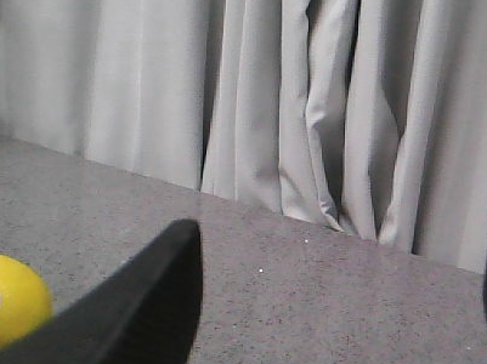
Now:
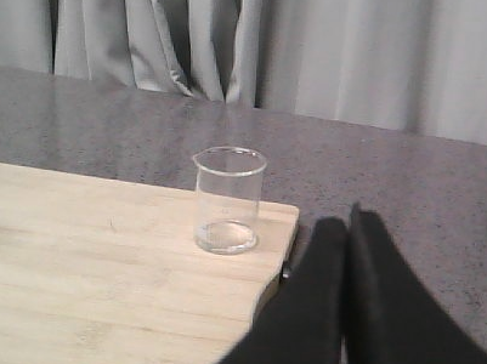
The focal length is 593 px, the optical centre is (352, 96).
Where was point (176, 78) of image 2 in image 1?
[326, 210]
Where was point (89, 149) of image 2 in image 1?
[225, 324]
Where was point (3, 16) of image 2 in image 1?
[157, 128]
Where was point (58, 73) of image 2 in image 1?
[205, 190]
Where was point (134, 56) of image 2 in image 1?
[283, 179]
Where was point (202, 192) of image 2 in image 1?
out of view
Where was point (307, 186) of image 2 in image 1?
out of view
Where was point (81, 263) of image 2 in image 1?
out of view
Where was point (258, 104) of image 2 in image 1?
[415, 248]
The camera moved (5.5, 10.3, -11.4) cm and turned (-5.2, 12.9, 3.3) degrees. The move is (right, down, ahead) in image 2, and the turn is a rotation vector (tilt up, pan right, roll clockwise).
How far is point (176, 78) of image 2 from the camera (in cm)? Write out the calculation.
Same point in image 1: (326, 210)
Lens distortion: small
Without the rotation = (326, 210) rotated by (5.2, -12.9, -3.3) degrees = (195, 163)
Disparity in y = 163 - 78 = 85 px
Pixels from centre = 163 - 96 = 67 px
Depth = (focal length · move down - pixels from centre · move ahead) / disparity = (593 · 10.3 - 67 · (-11.4)) / 85 = (6107.9 - (-763.8)) / 85 = 6871.7 / 85 = 80.8 cm
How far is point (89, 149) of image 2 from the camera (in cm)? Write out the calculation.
Same point in image 1: (225, 324)
Lens distortion: small
Without the rotation = (225, 324) rotated by (5.2, -12.9, -3.3) degrees = (95, 289)
Disparity in y = 289 - 149 = 140 px
Pixels from centre = 289 - 96 = 193 px
Depth = (focal length · move down - pixels from centre · move ahead) / disparity = (593 · 10.3 - 193 · (-11.4)) / 140 = (6107.9 - (-2200.2)) / 140 = 8308.1 / 140 = 59.3 cm
